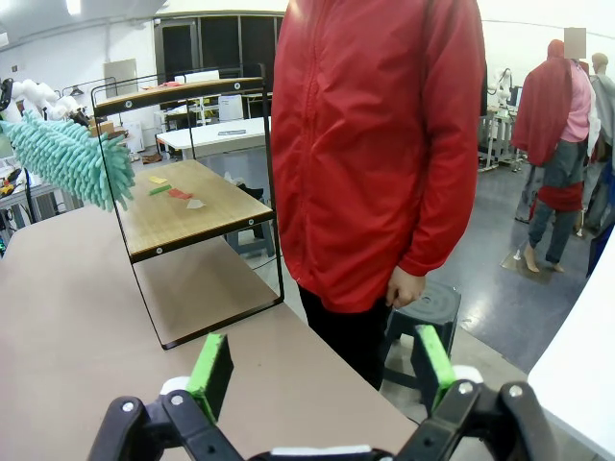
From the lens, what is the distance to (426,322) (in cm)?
114.8

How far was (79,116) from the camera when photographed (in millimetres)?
1974

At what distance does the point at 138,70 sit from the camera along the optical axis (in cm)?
524.0

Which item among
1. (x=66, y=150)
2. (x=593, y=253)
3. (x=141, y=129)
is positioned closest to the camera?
(x=66, y=150)

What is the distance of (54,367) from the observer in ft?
1.333

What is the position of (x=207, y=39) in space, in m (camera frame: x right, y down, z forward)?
(-1.908, -3.792, 5.586)

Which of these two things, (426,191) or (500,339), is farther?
(500,339)

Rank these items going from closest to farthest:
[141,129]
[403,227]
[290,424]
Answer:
1. [290,424]
2. [403,227]
3. [141,129]

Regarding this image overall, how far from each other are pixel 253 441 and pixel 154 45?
6.702 metres

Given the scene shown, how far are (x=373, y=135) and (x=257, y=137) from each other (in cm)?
151.6

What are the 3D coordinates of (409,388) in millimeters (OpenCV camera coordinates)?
(417, 607, 1291)

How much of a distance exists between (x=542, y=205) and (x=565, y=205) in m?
0.168

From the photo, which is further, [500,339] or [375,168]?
[500,339]

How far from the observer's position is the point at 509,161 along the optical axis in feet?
13.762

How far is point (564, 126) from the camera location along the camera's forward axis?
1555 mm

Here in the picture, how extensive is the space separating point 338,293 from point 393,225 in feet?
0.540

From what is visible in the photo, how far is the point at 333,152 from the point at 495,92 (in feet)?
14.819

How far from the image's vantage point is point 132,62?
199.72 inches

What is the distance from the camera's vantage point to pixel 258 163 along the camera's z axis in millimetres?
3808

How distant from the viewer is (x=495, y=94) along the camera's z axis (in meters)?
3.940

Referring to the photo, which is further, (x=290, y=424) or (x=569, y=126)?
(x=569, y=126)

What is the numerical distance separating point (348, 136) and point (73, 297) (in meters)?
0.587

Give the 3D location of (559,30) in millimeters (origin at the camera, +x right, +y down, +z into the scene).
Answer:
(3962, -3313, 3631)
